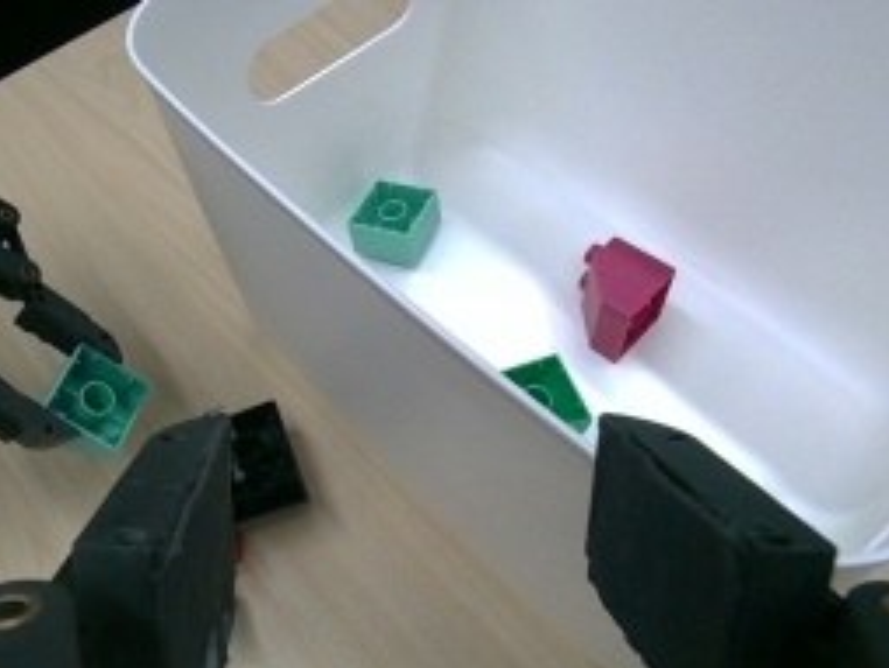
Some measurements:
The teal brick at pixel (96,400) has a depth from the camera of 11.7 inches.
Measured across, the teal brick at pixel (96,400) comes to 1.3 inches.
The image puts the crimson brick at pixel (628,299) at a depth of 11.7 inches.
